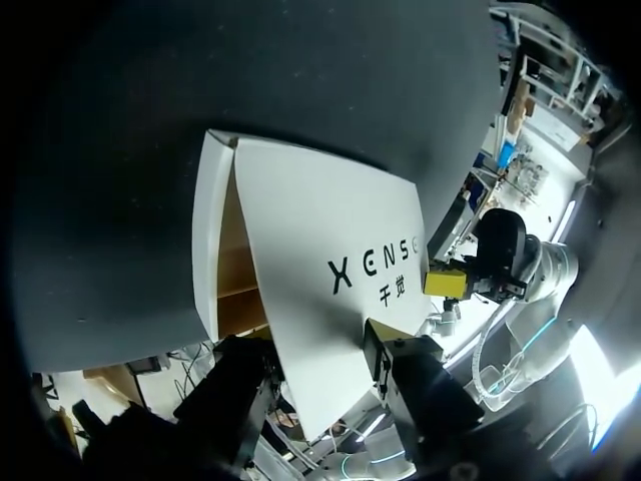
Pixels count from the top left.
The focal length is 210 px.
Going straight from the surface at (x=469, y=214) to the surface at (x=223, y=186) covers one hundred fifty-eight centimetres.
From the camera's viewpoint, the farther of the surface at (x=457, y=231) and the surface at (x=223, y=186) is the surface at (x=457, y=231).
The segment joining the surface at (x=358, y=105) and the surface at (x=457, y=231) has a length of one hundred thirty-four centimetres.
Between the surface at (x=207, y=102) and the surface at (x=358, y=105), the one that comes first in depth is the surface at (x=207, y=102).
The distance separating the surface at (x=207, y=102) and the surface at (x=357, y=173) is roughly ten centimetres.
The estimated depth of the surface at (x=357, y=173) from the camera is thirteen centimetres.
